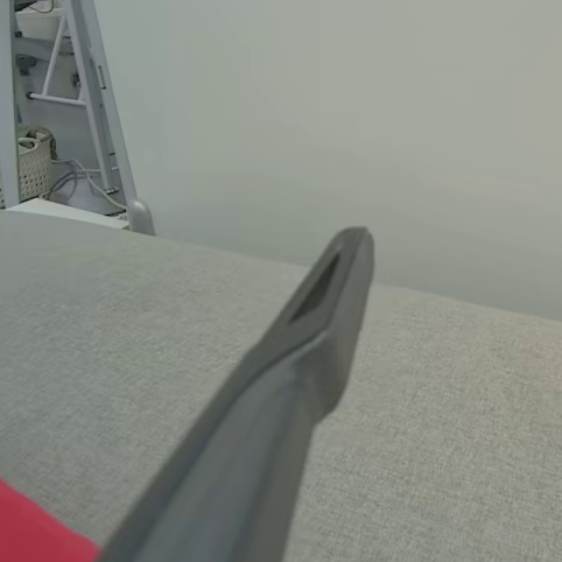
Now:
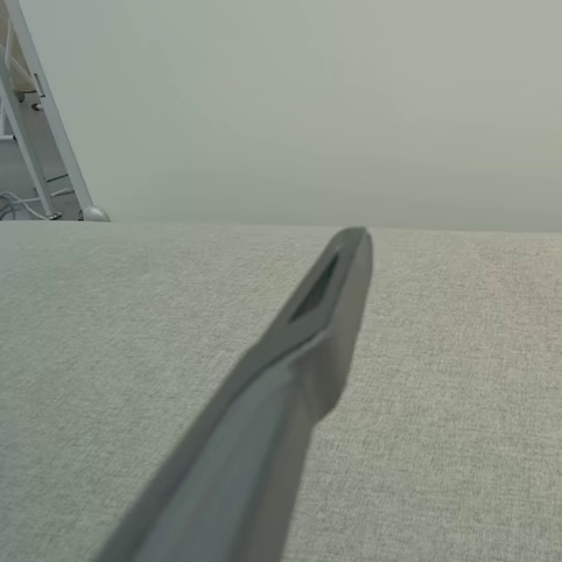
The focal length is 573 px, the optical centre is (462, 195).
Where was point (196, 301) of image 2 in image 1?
[184, 357]
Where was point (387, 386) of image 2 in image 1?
[350, 515]
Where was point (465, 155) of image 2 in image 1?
[502, 214]
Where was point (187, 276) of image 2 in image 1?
[183, 323]
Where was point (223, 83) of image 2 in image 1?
[270, 103]
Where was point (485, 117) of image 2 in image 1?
[527, 179]
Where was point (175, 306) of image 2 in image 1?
[162, 359]
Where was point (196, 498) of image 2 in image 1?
on the gripper
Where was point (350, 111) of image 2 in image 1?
[390, 150]
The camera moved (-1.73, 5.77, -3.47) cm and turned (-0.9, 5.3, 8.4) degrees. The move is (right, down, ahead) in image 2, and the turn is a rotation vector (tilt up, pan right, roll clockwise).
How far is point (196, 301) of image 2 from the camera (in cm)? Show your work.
Match in image 1: (184, 357)
Lens distortion: small
Corrected for the turn = (184, 357) rotated by (0.9, -5.3, -8.4) degrees = (145, 400)
Disparity in y = 400 - 301 = 99 px
Pixels from centre = 400 - 195 = 205 px
Depth = (focal length * move down - pixels from centre * move ahead) / disparity = (573 * 5.77 - 205 * (-3.47)) / 99 = (3306.21 - (-711.35)) / 99 = 4017.56 / 99 = 40.6 cm
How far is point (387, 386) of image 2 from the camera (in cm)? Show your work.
Match in image 1: (350, 515)
Lens distortion: small
Corrected for the turn = (350, 515) rotated by (0.9, -5.3, -8.4) degrees = (344, 526)
Disparity in y = 526 - 386 = 140 px
Pixels from centre = 526 - 195 = 331 px
Depth = (focal length * move down - pixels from centre * move ahead) / disparity = (573 * 5.77 - 331 * (-3.47)) / 140 = (3306.21 - (-1148.57)) / 140 = 4454.78 / 140 = 31.8 cm
